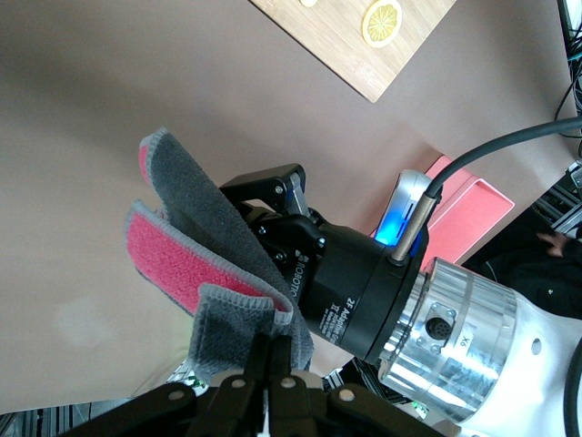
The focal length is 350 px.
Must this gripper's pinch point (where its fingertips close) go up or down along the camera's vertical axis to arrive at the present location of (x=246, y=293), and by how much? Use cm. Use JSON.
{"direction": "up", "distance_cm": 2.9}

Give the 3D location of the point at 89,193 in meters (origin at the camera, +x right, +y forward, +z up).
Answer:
(-0.272, 0.466, 0.039)

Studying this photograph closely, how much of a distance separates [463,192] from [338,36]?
423mm

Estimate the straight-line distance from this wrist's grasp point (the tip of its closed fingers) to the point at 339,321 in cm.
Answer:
10.3

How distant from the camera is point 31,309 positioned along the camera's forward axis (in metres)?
0.55

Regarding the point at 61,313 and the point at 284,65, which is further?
the point at 61,313

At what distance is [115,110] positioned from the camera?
0.41m

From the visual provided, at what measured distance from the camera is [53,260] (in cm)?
51.2

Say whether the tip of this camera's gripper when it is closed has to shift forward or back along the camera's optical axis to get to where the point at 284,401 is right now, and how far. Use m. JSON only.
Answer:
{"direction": "back", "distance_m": 0.059}

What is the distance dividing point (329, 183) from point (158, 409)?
580 millimetres

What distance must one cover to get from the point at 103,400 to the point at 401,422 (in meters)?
0.96

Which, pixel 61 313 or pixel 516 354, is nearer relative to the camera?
pixel 516 354

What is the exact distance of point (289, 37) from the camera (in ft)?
1.44

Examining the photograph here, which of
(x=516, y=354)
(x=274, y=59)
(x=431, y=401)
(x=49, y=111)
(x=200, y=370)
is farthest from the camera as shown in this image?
(x=274, y=59)

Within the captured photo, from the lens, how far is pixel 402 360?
0.778ft

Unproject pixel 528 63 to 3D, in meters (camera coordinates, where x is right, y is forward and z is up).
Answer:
(0.453, 0.673, 0.306)

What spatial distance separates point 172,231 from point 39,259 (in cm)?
45.2

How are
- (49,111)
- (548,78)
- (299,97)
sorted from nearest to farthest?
(49,111)
(299,97)
(548,78)

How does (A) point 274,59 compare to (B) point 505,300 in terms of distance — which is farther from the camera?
(A) point 274,59

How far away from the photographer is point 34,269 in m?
0.51

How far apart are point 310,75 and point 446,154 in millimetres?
414

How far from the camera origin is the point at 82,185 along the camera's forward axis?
45.4 centimetres

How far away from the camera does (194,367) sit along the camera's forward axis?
152 mm

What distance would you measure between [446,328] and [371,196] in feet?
1.76

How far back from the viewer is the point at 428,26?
500 millimetres

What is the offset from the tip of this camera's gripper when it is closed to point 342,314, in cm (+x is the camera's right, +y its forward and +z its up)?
(4.6, 9.1, -0.5)

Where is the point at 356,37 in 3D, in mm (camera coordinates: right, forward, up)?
(84, 464, 244)
